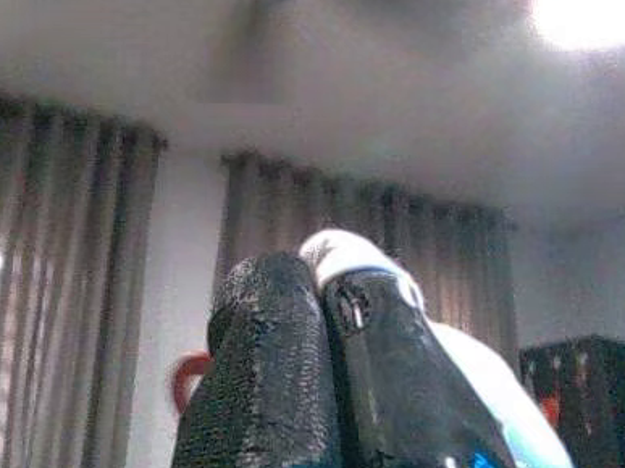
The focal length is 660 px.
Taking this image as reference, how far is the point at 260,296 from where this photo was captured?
0.076m

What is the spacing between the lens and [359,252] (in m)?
0.092

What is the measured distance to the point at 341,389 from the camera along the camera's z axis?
0.224ft

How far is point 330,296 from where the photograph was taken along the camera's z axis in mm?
82

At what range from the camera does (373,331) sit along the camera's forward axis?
0.073 m

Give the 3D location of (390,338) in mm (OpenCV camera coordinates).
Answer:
(8, 11, 71)

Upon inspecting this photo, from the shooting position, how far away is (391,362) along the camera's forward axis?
6.8cm

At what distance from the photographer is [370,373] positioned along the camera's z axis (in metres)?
0.068

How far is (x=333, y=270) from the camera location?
0.289ft

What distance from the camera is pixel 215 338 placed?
0.077 m
